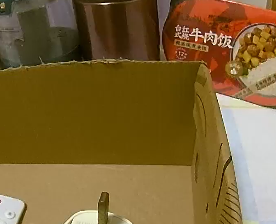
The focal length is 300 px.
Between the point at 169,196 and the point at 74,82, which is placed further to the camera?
the point at 169,196

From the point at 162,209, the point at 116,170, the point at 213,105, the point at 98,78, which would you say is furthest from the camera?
the point at 116,170

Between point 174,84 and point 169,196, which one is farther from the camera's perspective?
point 169,196

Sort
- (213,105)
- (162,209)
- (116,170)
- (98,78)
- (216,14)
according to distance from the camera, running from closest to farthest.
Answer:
(213,105)
(98,78)
(162,209)
(116,170)
(216,14)

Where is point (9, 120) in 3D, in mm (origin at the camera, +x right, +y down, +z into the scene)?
(-128, 5, 290)

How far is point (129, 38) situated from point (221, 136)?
0.244m

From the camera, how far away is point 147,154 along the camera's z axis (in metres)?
0.317

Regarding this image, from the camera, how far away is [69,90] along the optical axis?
0.877ft

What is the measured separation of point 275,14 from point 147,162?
0.248m

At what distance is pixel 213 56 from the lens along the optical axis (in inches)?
16.00

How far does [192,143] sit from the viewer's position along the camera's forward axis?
301mm

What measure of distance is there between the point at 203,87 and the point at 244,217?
0.138m

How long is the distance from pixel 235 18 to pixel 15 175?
332 mm

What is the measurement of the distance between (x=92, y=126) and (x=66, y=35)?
0.582 feet

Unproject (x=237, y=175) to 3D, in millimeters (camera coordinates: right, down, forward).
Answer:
(109, 64, 315)

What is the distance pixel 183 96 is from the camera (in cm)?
26.6

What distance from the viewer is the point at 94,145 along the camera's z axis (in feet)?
1.016

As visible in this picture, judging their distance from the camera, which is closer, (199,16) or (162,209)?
(162,209)

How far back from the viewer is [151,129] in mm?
293

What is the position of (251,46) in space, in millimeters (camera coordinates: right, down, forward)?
(148, -89, 377)

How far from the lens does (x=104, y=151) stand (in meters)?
0.317

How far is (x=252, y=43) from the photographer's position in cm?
37.6

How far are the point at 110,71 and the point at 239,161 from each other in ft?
0.586
